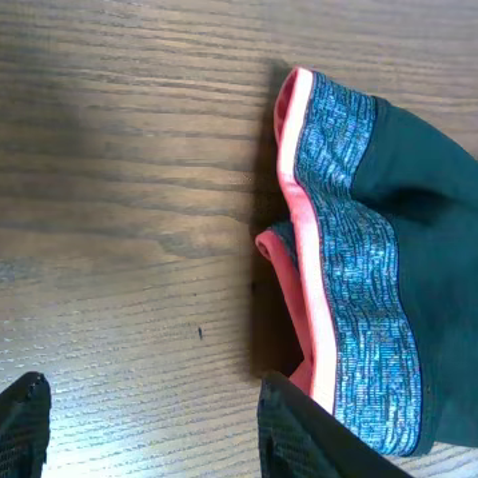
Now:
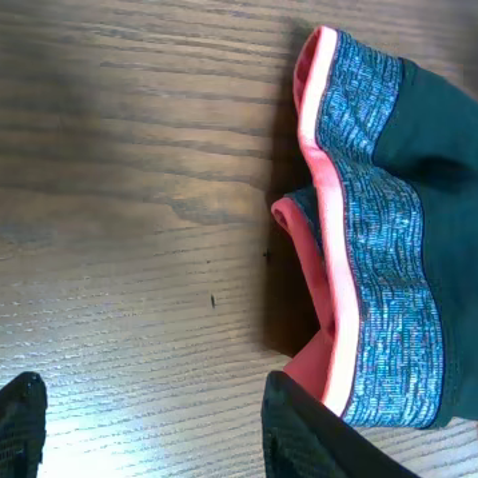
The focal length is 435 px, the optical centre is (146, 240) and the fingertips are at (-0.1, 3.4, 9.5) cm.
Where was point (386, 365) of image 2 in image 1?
[365, 394]
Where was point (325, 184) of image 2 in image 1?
[301, 219]
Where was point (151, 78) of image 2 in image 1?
[137, 118]
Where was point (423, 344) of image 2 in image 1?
[400, 373]
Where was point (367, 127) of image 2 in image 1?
[344, 162]
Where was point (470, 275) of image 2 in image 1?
[447, 303]
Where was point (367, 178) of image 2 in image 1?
[342, 212]
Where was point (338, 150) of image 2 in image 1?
[316, 185]
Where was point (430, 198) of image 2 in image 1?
[405, 229]
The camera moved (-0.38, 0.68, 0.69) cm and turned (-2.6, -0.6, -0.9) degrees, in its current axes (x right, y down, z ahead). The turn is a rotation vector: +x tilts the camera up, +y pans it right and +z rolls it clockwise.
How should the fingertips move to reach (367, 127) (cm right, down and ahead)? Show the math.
In image 1: (344, 162)
Lens distortion: small
Corrected for the turn = (344, 162) rotated by (2.6, 0.6, 0.9) degrees = (353, 144)
Shift in y = 144 - 127 = 17 px
Pixels from centre = 144 - 240 = -96 px
Depth = (focal length * move down - pixels from centre * move ahead) / shift = (435 * 0.68 - (-96) * 0.69) / 17 = (295.8 - (-66.24)) / 17 = 362.04 / 17 = 21.3 cm
Right of the camera = (x - centre x) * depth / focal length = (367 - 146) * 21.3 / 435 = 10.8 cm
Down from the camera = (y - centre y) * depth / focal length = (127 - 240) * 21.3 / 435 = -5.5 cm
From the fingertips = (right, down, depth) - fingertips = (10.8, -5.5, 21.3) - (-0.1, 3.4, 9.5) = (10.9, -8.9, 11.8) cm
Is that point where the fingertips would close? no
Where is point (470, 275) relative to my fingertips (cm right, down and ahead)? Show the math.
In image 1: (447, 303)
Lens distortion: small
Corrected for the turn = (447, 303) rotated by (2.6, 0.6, 0.9) degrees = (451, 288)
Shift in x = 451 - 470 = -19 px
Pixels from centre = 451 - 146 = 305 px
Depth = (focal length * move right - pixels from centre * move ahead) / shift = (435 * (-0.38) - 305 * 0.69) / (-19) = (-165.3 - 210.45) / (-19) = -375.75 / (-19) = 19.8 cm
Right of the camera ≈ 15.0 cm
Down from the camera ≈ 1.6 cm
From the fingertips = (right, down, depth) - fingertips = (15.0, 1.6, 19.8) - (-0.1, 3.4, 9.5) = (15.1, -1.8, 10.3) cm
Is that point where the fingertips would close? no
